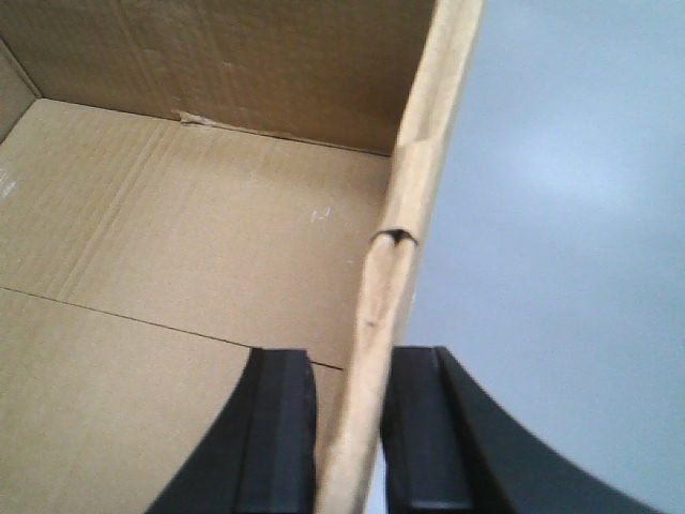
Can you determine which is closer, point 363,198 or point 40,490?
point 40,490

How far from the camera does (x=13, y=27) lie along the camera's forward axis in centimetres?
32.9

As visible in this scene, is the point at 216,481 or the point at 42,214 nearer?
the point at 216,481

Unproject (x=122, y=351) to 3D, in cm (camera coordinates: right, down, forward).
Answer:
(-12.5, 6.5, 30.3)

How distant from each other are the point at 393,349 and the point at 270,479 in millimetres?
37

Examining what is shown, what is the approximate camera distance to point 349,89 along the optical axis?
307mm

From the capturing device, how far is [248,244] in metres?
0.330

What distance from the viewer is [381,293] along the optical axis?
4.02 inches

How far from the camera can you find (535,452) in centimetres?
7.3

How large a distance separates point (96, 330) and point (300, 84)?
18.7 cm

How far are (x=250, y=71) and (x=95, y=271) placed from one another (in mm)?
155

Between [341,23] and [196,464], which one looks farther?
[341,23]

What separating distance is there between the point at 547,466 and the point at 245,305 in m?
0.256

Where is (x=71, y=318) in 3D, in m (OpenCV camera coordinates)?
(-0.160, 0.048, 0.314)

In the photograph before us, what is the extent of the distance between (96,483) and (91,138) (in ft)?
0.754

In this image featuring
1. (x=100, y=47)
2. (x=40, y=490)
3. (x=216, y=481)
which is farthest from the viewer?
(x=100, y=47)

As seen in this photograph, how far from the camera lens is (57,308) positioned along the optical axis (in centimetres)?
31.8

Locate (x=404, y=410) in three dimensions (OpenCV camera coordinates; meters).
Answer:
(0.011, 0.029, 0.090)

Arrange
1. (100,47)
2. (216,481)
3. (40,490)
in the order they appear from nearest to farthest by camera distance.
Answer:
1. (216,481)
2. (40,490)
3. (100,47)

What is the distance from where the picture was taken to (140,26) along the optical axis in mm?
301

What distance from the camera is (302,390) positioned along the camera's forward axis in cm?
9.5

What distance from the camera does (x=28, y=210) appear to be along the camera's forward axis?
0.352m

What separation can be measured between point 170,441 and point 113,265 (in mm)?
116
